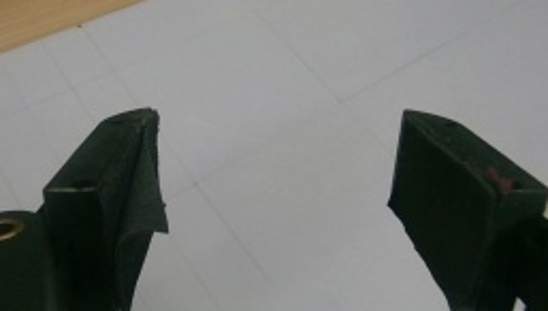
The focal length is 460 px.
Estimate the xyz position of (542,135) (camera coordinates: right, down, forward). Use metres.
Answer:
(0.195, -0.014, 0.344)

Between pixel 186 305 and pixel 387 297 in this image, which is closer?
pixel 186 305

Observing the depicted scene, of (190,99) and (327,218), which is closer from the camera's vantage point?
(327,218)

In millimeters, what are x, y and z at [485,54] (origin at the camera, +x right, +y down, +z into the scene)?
(169, -81, 381)

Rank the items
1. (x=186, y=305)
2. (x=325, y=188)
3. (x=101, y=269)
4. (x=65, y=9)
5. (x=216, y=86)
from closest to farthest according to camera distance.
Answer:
(x=101, y=269) → (x=186, y=305) → (x=325, y=188) → (x=216, y=86) → (x=65, y=9)

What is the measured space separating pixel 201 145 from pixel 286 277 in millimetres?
98

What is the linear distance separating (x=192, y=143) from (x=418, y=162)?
0.686 ft

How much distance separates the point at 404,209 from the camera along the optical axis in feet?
0.349

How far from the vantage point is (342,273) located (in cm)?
26.4

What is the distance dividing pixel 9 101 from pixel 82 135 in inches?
2.11

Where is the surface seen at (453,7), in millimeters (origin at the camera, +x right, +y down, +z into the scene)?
(152, -126, 406)

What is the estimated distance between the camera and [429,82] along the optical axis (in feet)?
1.162

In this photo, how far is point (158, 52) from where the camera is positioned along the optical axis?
0.327m

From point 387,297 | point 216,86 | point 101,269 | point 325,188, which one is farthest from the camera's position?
point 216,86

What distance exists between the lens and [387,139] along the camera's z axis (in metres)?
0.319

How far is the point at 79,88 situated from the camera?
0.300 meters

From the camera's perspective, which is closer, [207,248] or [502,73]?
[207,248]

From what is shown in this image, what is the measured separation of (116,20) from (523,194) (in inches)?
12.59

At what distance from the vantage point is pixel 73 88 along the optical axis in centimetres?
29.9

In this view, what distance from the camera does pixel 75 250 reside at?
0.075 m

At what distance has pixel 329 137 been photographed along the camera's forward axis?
1.024ft

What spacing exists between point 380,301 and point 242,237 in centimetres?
8.6

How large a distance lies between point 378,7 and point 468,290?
0.341 m
